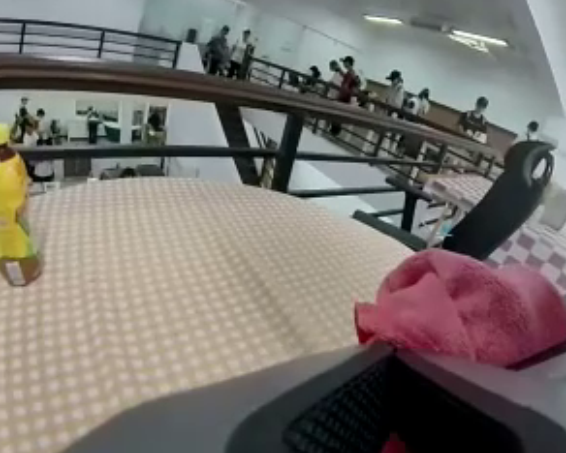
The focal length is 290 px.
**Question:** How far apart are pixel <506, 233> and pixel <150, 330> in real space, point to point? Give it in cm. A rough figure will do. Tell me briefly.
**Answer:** Measured point to point, pixel <506, 233> and pixel <150, 330> are 107cm apart.

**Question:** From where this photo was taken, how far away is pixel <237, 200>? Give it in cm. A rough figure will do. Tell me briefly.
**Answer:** The depth of pixel <237, 200> is 78cm.

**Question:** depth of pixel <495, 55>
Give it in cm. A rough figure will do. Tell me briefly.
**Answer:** In camera coordinates, pixel <495, 55> has a depth of 490cm.

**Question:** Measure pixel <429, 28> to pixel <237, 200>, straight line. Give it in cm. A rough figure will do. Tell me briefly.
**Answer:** The 3D distance between pixel <429, 28> and pixel <237, 200> comes to 746cm.

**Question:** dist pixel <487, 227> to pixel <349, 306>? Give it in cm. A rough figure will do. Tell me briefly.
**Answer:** The distance separating pixel <487, 227> and pixel <349, 306> is roughly 82cm.

